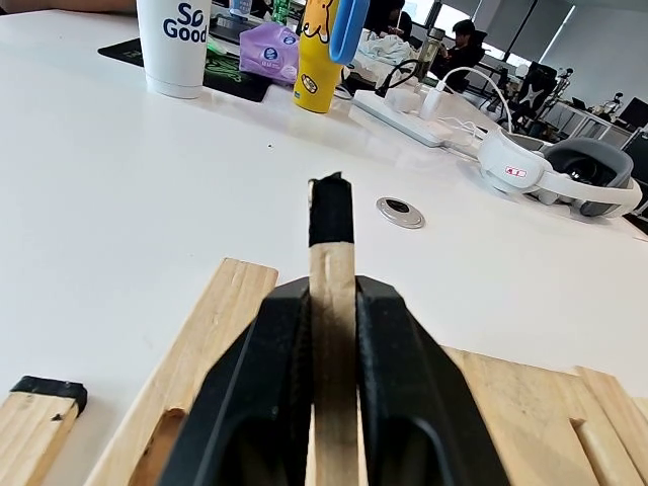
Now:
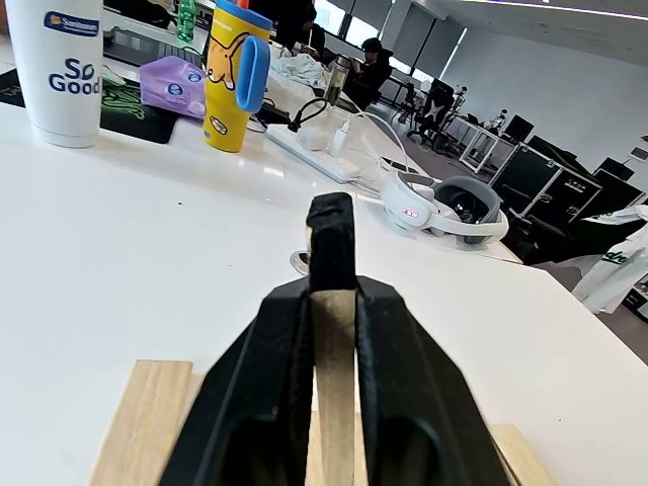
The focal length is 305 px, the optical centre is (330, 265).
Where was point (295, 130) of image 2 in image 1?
[382, 95]
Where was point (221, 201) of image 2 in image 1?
[308, 150]
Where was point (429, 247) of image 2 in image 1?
[537, 213]
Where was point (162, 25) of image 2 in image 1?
[259, 15]
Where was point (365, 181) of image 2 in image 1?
[457, 146]
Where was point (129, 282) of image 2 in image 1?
[223, 202]
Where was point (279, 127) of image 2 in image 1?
[367, 92]
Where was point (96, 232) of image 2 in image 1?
[197, 160]
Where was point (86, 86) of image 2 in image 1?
[195, 33]
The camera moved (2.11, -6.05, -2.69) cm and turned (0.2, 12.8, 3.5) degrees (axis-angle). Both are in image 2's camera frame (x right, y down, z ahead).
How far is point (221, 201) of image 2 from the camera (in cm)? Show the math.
Same point in image 1: (308, 150)
Lens distortion: small
Without the rotation = (308, 150) rotated by (-0.2, -12.8, -3.5) degrees = (230, 150)
Parallax in y = 150 − 201 = -51 px
Pixels from centre = 150 − 265 = -115 px
Depth = (focal length × move down − pixels from centre × move ahead) / parallax = (305 × (-6.05) − (-115) × (-2.69)) / (-51) = (-1845.25 − 309.35) / (-51) = -2154.6 / (-51) = 42.2 cm
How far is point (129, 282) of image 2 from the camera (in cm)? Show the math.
Same point in image 1: (223, 202)
Lens distortion: small
Without the rotation = (223, 202) rotated by (-0.2, -12.8, -3.5) degrees = (134, 206)
Parallax in y = 206 − 282 = -76 px
Pixels from centre = 206 − 265 = -59 px
Depth = (focal length × move down − pixels from centre × move ahead) / parallax = (305 × (-6.05) − (-59) × (-2.69)) / (-76) = (-1845.25 − 158.71) / (-76) = -2003.96 / (-76) = 26.4 cm
